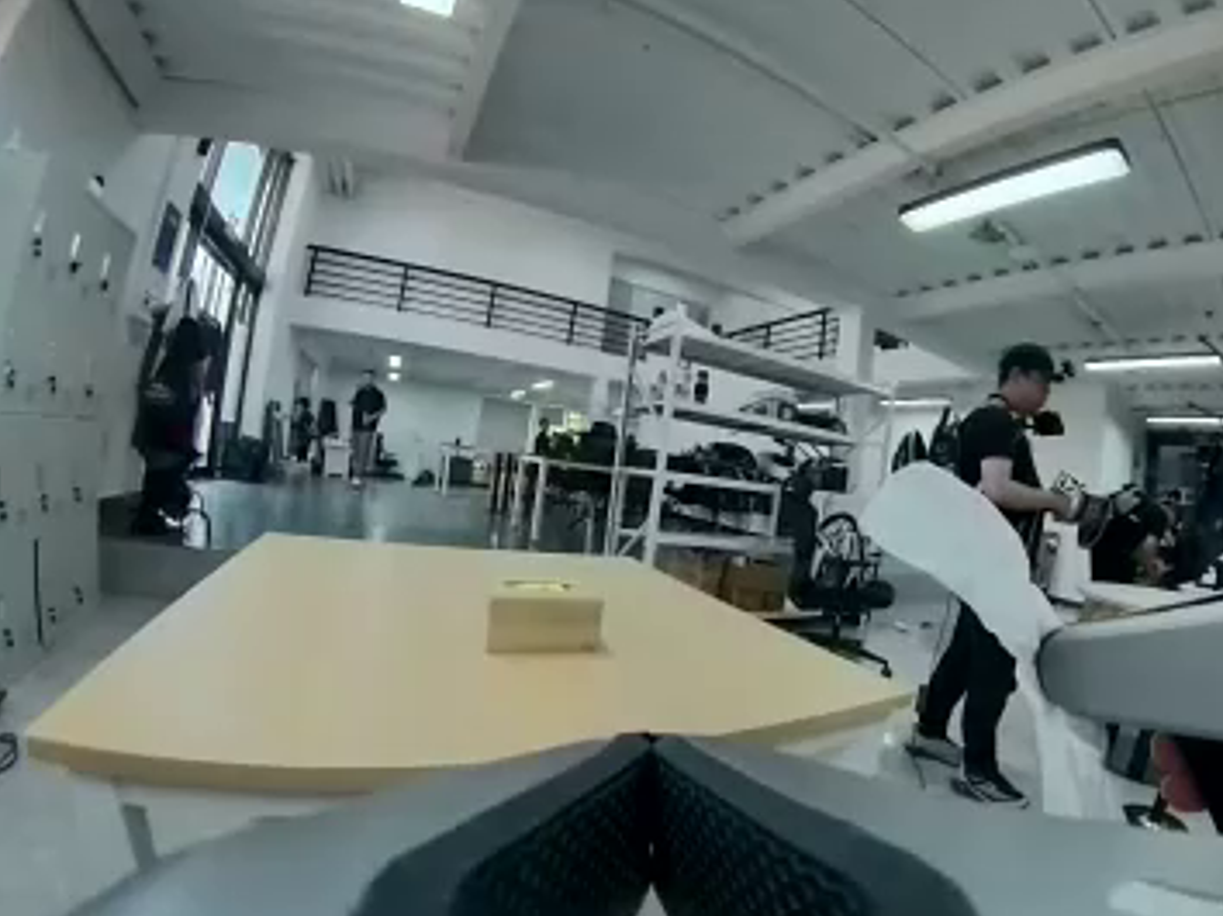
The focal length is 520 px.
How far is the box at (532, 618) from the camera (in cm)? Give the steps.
Physical size ~ 15.5 cm
Opposite edges: (488, 618), (602, 618)
Size in pixels = 602 - 488 = 114 px
Distance from the camera = focal length * physical size / size in pixels = 520 * 15.5 / 114 = 70.7 cm
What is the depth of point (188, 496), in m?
2.531
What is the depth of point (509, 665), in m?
0.628
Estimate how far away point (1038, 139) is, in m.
1.916
